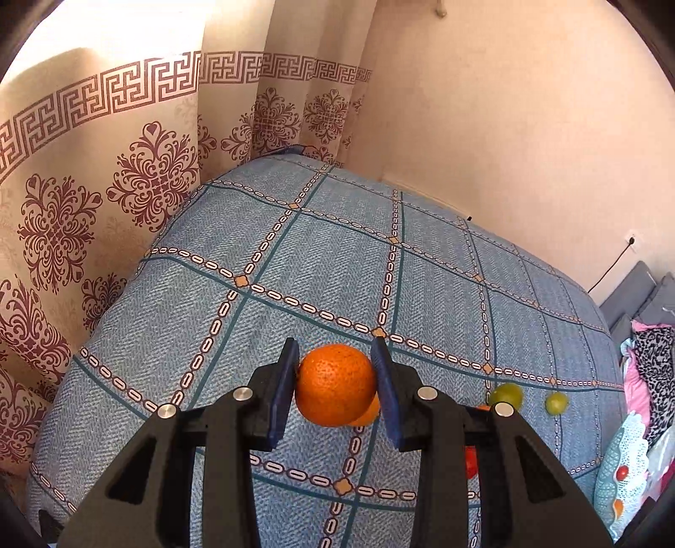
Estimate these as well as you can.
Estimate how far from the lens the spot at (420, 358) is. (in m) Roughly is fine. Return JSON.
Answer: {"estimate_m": 0.21}
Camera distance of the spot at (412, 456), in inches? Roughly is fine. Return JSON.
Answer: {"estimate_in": 6}
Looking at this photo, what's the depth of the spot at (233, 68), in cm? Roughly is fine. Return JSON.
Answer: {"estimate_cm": 24}
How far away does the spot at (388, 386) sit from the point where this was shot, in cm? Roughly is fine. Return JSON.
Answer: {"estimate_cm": 8}
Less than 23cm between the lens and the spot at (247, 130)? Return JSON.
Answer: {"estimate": false}
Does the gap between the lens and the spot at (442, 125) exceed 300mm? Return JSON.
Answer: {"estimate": true}
